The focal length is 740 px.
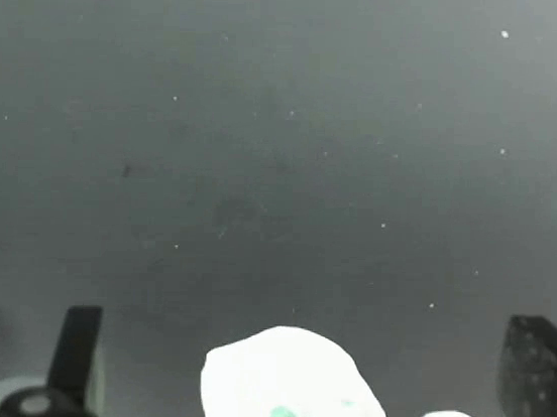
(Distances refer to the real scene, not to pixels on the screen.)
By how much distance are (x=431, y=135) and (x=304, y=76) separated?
0.246 ft

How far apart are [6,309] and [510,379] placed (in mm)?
368

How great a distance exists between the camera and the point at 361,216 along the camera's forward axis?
430 millimetres

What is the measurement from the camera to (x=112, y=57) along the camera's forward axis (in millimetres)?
408

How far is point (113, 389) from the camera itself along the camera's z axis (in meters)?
0.470

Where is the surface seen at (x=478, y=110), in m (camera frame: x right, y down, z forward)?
(0.102, -0.051, 0.410)

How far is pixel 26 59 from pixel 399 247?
23.7 centimetres

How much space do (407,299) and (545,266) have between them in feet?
0.248

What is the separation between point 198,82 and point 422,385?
22.6 cm

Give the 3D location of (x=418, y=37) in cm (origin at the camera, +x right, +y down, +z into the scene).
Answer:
(7.0, -8.7, 40.0)

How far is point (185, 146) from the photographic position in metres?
0.421

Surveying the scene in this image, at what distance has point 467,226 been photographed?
1.409 ft

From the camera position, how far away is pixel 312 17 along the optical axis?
1.309ft

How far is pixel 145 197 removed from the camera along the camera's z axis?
430 mm

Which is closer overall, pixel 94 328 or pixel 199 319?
pixel 94 328

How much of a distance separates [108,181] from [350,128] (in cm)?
14.1

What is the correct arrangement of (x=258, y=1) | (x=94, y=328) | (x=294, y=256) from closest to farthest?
(x=94, y=328) → (x=258, y=1) → (x=294, y=256)

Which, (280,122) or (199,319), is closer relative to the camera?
(280,122)

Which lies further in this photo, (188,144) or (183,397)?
(183,397)

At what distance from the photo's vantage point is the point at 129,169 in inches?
16.76

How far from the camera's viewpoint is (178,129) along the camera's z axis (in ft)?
1.371

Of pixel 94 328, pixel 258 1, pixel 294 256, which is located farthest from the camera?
pixel 294 256

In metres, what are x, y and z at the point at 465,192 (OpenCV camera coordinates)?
(0.100, -0.008, 0.424)
